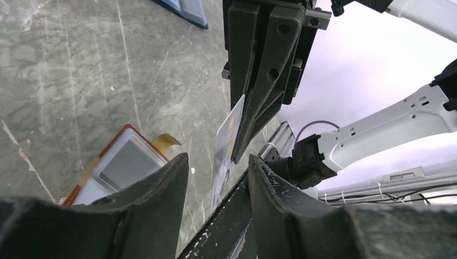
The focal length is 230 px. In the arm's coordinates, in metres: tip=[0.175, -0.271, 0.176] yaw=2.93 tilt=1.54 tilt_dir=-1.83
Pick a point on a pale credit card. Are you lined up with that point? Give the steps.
Pale credit card: at (227, 131)
Going straight down, the gripper lands at: (94, 206)
Error right in the picture: about 0.008 m
Error up in the picture: about 0.025 m
Picture right, in the arm's axes = (cos(yaw), sin(yaw)) = (cos(2.93), sin(2.93)) = (-0.978, 0.210)
Picture up, in the arm's axes = (-sin(yaw), cos(yaw)) = (-0.210, -0.978)
Move = error right * picture right + error up * picture up = 0.008 * (-0.978, 0.210) + 0.025 * (-0.210, -0.978) = (-0.013, -0.023) m
New position = tip + move = (0.175, -0.271) + (-0.013, -0.023) = (0.162, -0.294) m
Length of the move = sqrt((-0.013)^2 + (-0.023)^2) = 0.026 m
Lined up (within 0.02 m)? 0.026 >= 0.02, so no
